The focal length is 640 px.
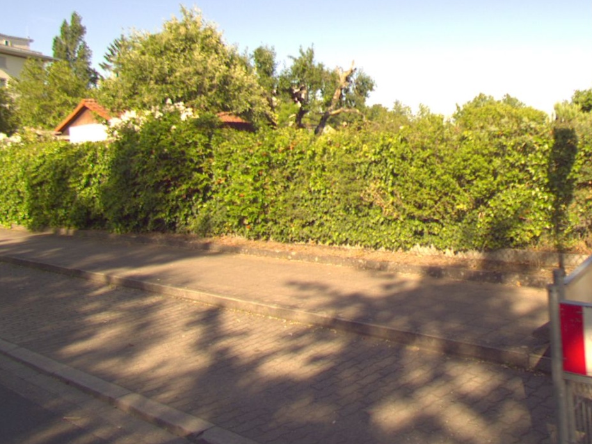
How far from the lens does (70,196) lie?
1371 centimetres

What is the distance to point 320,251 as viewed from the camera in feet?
29.0

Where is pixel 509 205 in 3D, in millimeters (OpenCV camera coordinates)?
(2342, -166, 6785)

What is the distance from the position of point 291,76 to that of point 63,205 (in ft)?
22.3

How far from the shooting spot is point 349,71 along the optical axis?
67.9 feet

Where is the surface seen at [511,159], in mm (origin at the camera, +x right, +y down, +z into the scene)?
(2370, -661, 6797)

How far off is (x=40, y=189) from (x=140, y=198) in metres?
3.94

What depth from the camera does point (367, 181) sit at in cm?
833

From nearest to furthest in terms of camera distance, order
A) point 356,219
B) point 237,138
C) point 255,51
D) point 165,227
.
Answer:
1. point 356,219
2. point 237,138
3. point 165,227
4. point 255,51

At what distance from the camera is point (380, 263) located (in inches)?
307

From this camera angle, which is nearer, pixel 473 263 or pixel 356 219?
pixel 473 263

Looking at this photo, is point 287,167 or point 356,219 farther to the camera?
point 287,167

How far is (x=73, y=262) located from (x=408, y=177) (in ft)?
18.2

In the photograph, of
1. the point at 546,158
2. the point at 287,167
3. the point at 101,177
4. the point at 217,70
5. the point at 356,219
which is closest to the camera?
the point at 546,158

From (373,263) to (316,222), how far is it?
1469 millimetres

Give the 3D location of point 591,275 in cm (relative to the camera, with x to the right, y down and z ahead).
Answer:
(288, 51, 600)

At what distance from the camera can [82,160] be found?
13.2 m

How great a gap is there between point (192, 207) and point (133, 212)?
1.58 m

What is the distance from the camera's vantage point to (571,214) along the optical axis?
6.31 m

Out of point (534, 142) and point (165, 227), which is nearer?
point (534, 142)

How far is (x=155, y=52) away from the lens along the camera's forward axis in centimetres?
1461

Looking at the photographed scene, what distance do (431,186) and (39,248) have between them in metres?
8.08

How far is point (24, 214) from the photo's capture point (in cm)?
1561
